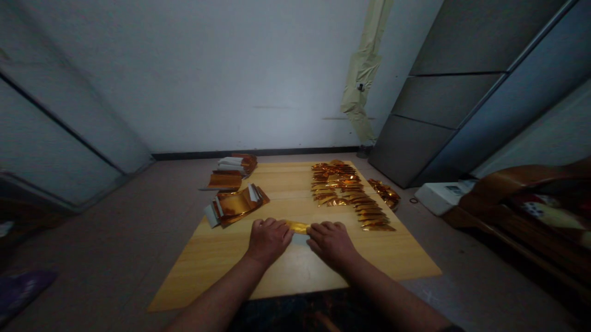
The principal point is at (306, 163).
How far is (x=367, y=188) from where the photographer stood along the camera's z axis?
576 mm

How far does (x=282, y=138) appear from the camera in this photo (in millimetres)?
1688

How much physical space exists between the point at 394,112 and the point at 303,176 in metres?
1.111

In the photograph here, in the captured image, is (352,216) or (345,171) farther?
(345,171)

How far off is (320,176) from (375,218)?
0.279 metres

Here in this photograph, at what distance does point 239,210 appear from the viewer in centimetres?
44.4

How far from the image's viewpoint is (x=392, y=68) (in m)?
1.280

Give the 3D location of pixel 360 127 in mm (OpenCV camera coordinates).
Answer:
(642, -571, 1727)

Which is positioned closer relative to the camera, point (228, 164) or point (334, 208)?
point (334, 208)

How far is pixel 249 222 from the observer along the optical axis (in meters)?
0.433

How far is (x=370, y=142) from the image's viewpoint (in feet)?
6.131

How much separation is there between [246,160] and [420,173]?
4.211 feet

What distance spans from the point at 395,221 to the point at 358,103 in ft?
4.847

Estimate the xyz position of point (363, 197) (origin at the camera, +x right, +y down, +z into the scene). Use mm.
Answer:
(209, 162, 533)

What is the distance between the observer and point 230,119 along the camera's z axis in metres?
1.483

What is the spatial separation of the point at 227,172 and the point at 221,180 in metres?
0.043

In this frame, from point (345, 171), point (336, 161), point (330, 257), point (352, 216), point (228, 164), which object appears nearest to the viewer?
point (330, 257)

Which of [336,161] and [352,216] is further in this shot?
[336,161]

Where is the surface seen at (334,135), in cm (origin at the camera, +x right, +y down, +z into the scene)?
(32.7, -44.5, 171.2)

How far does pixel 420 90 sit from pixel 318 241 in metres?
1.430

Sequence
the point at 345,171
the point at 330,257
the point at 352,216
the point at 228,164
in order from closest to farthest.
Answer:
the point at 330,257, the point at 352,216, the point at 228,164, the point at 345,171

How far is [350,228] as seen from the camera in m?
0.419

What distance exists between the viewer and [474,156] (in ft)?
3.653
